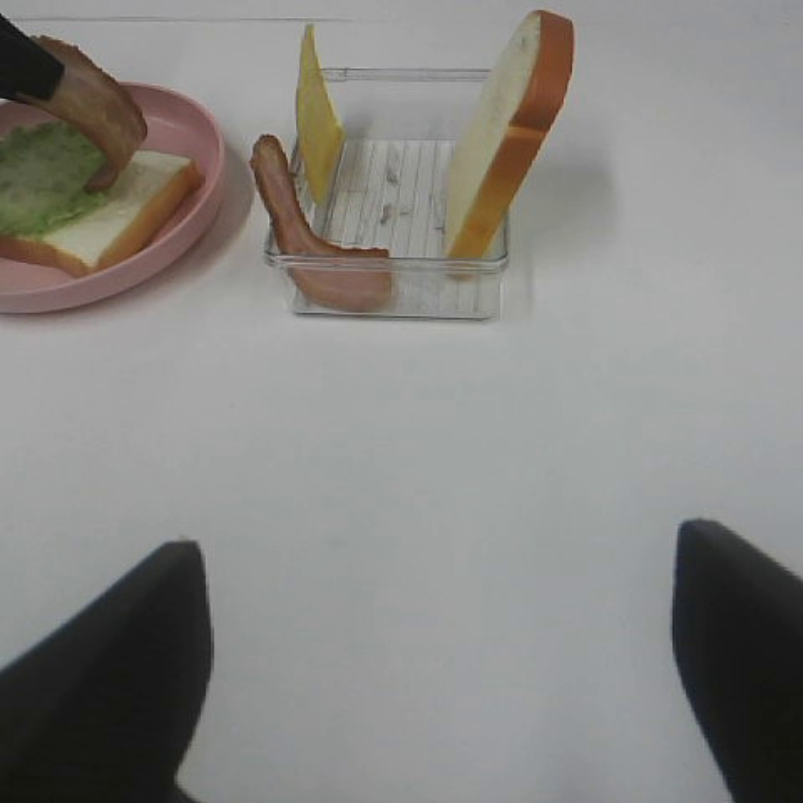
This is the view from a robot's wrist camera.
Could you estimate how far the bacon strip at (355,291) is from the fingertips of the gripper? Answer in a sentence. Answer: The distance from the fingertips to the bacon strip at (355,291) is 35.6 cm.
